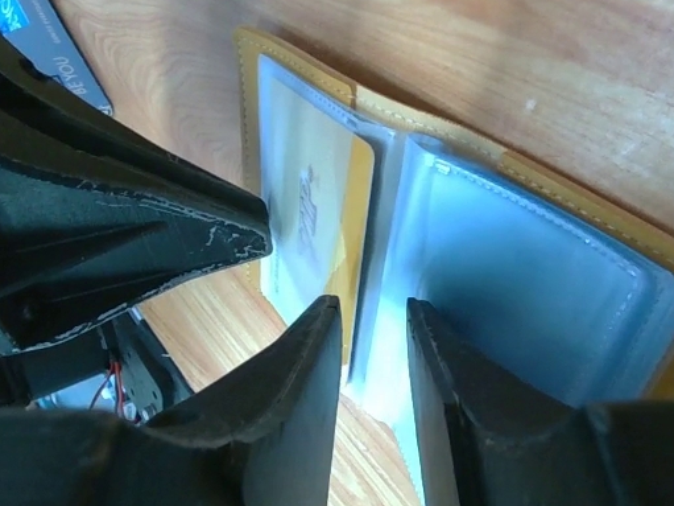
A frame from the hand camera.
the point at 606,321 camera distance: 10.2 cm.
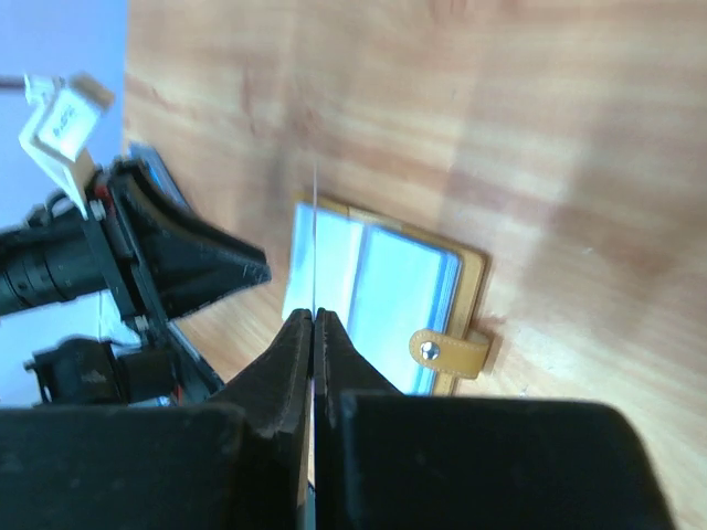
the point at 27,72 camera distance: 58.6 cm.
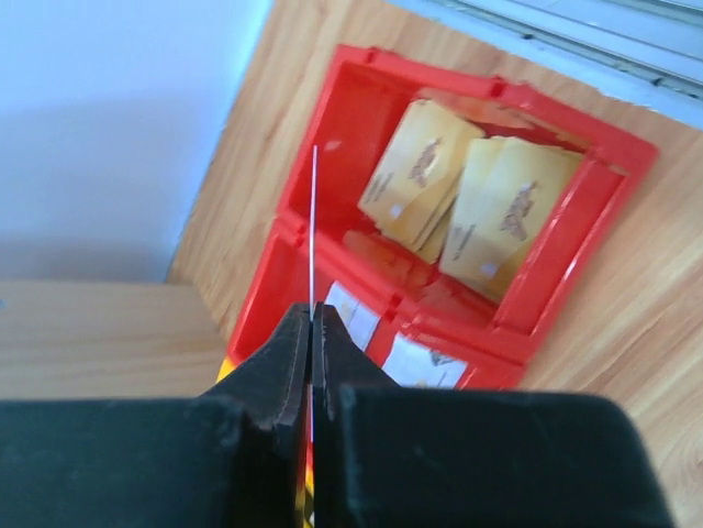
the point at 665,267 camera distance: 24.0 cm.
